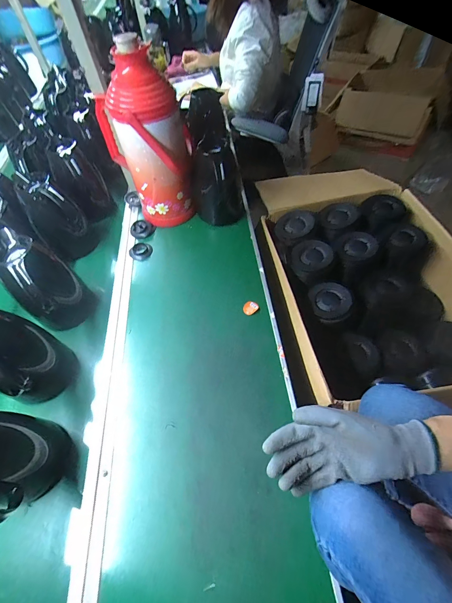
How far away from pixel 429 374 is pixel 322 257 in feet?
1.286

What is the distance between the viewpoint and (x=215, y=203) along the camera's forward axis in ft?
2.538

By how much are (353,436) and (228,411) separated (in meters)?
0.250

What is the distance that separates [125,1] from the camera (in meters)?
1.697

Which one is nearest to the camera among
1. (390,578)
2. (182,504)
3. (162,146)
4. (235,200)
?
(390,578)

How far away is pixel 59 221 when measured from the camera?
0.696 metres

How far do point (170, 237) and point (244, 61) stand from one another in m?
0.783

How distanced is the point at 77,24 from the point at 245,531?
0.955 metres

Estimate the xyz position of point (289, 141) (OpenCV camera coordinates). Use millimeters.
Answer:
(290, -731, 1281)

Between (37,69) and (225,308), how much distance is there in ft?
5.775

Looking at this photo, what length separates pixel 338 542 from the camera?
334 mm

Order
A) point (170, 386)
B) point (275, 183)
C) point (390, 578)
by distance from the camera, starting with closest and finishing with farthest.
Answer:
1. point (390, 578)
2. point (170, 386)
3. point (275, 183)

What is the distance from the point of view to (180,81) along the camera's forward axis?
1330 millimetres

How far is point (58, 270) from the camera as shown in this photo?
0.582m

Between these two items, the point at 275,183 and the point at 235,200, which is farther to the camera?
the point at 275,183

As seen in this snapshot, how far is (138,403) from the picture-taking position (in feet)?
1.747

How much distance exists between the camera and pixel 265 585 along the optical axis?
39.3 cm

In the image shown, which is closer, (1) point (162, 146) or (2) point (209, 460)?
(2) point (209, 460)

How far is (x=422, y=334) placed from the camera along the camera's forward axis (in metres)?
0.764

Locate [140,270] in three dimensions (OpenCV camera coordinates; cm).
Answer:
(-22.0, -7.9, 72.5)

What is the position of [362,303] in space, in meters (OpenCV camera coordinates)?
(0.364, 0.006, 0.749)

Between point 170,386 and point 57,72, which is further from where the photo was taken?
point 57,72

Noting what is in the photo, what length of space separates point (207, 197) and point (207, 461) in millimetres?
623
